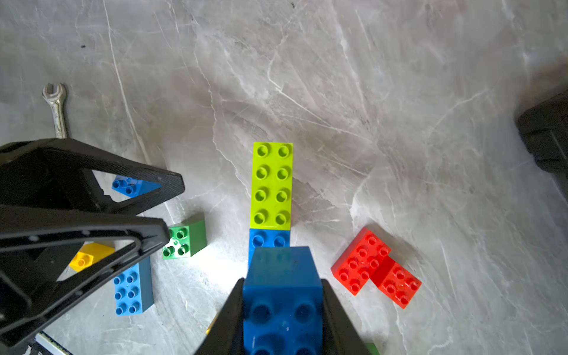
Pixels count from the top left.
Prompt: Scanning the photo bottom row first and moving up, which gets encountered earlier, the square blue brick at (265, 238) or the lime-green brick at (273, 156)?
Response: The square blue brick

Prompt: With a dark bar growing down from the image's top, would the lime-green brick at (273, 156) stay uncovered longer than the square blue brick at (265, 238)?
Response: No

